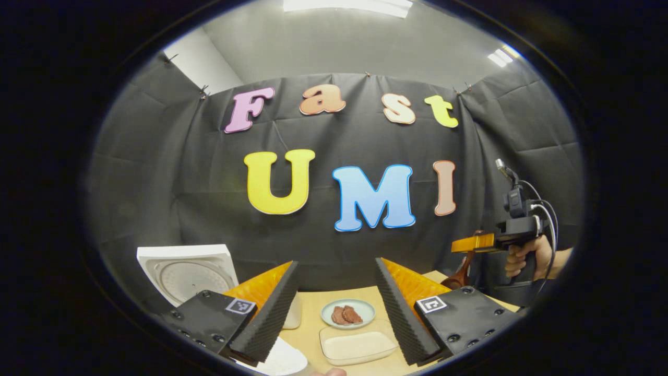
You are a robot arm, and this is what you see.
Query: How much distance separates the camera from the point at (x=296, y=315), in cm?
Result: I'd say 43.7 cm.
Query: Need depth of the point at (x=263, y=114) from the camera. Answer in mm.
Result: About 808 mm from the camera.
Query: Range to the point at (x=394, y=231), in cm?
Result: Around 73.3 cm.
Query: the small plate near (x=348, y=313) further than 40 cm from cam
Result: yes
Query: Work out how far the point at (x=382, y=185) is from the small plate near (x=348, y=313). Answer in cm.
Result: Somewhere around 63.8 cm.
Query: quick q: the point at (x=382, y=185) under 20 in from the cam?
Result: no
